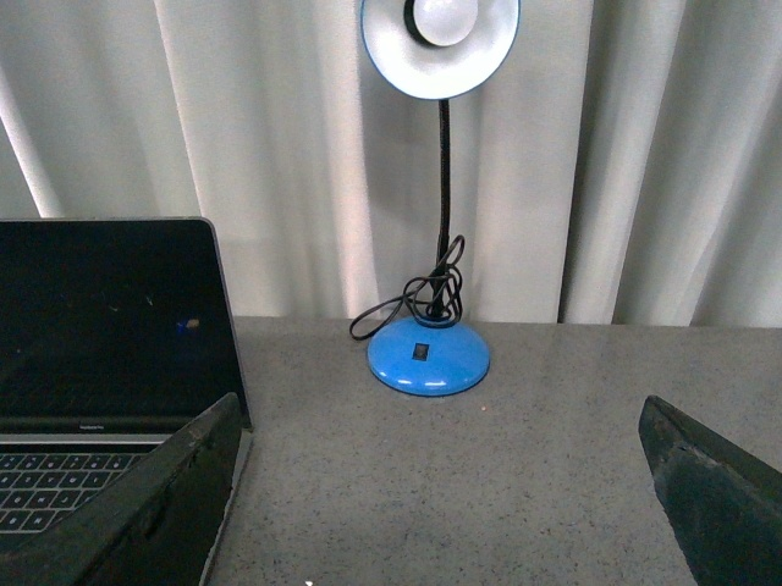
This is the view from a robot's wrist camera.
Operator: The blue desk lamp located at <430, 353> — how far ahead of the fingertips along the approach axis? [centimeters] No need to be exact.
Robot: Close to 35 cm.
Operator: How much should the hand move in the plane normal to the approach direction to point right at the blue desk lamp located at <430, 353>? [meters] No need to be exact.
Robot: You'd move 0.03 m right and 0.24 m down.
